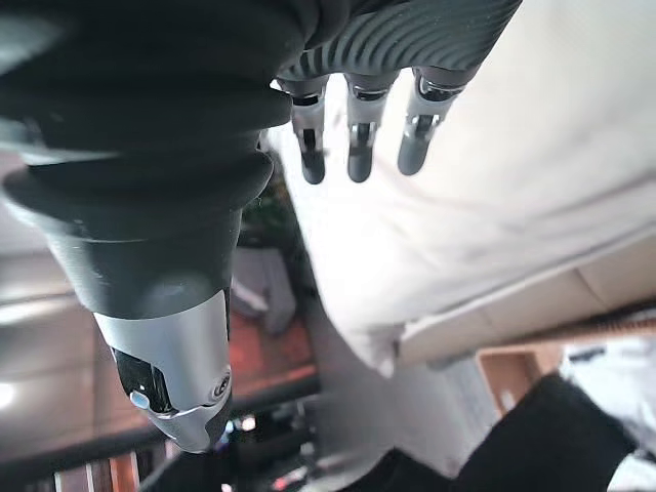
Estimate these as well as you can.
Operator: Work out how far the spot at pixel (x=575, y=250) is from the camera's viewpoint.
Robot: 46.9 centimetres
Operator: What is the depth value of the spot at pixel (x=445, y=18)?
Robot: 8.0 centimetres
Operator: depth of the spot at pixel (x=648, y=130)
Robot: 28.5 centimetres
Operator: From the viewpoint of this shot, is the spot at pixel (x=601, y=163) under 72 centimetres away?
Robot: yep
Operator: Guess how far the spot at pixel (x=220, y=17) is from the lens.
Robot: 4.7 centimetres
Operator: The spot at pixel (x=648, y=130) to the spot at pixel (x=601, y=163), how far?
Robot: 4.5 centimetres
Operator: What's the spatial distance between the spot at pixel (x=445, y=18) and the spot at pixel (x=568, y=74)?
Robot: 31.0 centimetres
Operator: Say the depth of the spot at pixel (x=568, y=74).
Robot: 29.2 centimetres
